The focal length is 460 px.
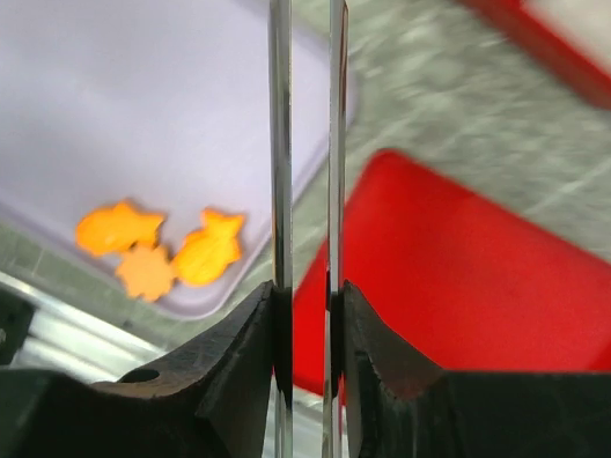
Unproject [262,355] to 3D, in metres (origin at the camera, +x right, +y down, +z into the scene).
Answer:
(-0.011, 0.033, 0.117)

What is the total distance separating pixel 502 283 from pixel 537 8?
0.591ft

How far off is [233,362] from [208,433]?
0.019 metres

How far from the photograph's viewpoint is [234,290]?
347 millimetres

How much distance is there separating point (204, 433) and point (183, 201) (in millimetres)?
267

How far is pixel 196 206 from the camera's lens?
12.60 inches

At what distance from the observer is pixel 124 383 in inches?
2.77

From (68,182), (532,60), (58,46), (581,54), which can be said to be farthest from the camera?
(68,182)

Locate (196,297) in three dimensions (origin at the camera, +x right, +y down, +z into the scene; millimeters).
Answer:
(-82, 52, 346)

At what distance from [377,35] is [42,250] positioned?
286 millimetres

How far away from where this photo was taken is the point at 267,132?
29.6 centimetres

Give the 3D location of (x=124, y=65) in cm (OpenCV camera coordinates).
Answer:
(-11.3, -10.2, 28.9)

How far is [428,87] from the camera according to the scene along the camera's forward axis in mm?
280

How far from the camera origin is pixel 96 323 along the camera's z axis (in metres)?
0.369

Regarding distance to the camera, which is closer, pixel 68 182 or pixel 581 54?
pixel 581 54

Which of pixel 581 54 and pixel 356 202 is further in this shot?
pixel 356 202

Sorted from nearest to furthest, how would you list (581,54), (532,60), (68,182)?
(581,54) → (532,60) → (68,182)

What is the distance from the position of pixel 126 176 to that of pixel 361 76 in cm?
17.1

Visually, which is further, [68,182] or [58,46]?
[68,182]

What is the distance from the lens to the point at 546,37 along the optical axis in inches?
8.58

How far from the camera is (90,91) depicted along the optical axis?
298 mm

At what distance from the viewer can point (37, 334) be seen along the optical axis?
1.243 ft

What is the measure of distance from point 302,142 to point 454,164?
0.330ft
